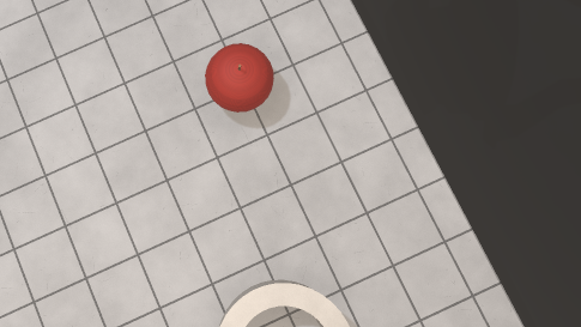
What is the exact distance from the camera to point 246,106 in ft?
1.746

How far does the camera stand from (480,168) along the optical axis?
0.861 meters

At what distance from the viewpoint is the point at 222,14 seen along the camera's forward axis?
0.582 metres

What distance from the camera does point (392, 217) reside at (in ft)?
1.871

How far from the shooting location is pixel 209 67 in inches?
20.92

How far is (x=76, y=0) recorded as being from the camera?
1.875 feet
